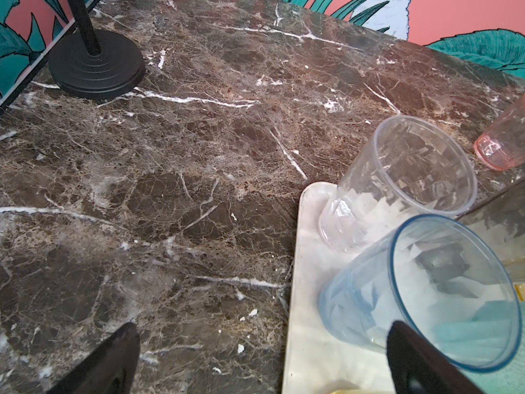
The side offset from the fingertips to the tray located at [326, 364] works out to 65 millimeters to the right.
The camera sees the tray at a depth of 248 millimeters.
